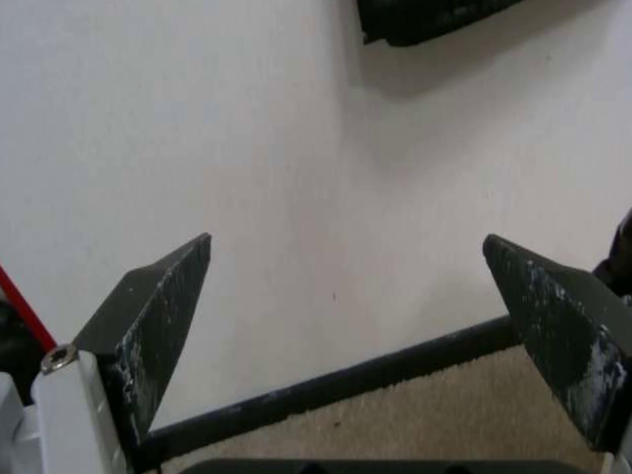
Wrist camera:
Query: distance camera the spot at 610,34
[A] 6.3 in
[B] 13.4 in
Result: B
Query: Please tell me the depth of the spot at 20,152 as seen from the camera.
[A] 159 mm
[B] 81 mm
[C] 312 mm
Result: C
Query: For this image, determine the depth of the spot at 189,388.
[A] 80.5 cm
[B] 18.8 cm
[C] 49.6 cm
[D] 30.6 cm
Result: C
